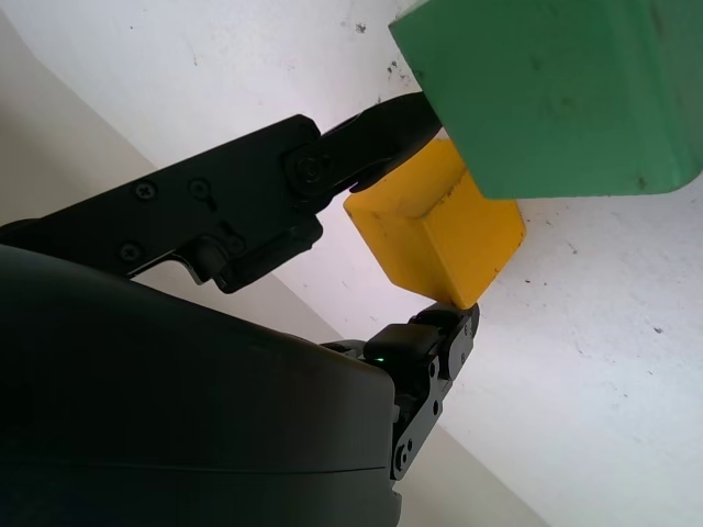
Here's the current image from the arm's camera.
In this image, the depth of the green block seen at 561,93 is roughly 8cm.
From where the picture was taken, the yellow block seen at 439,232 is about 15cm away.
Comparing how far pixel 468,73 and pixel 129,83 are from the camera, the farther is pixel 129,83.
Measured point to point, pixel 129,83 and the green block seen at 561,93 are 49cm apart.
Seen from the camera, pixel 225,153 lies at a depth of 8cm.
Pixel 544,433 is at a depth of 36cm.
